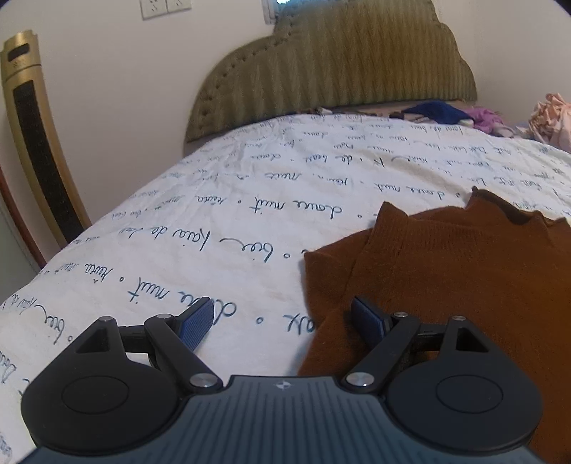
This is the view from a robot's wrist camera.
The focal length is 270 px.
How much extra distance from the camera does the surface at (397, 47) have compared with the surface at (366, 429)? Tell me briefly.
In this image, the surface at (397, 47) is behind the surface at (366, 429) by roughly 96.3 cm.
How much extra distance from the camera does the surface at (233, 124) have compared with the surface at (188, 248)? Tell me briefly.
In this image, the surface at (233, 124) is behind the surface at (188, 248) by roughly 64.2 cm.
How much extra distance from the camera does the surface at (287, 208) have compared with the surface at (100, 331)? Tell me briefly.
In this image, the surface at (287, 208) is behind the surface at (100, 331) by roughly 19.7 cm.
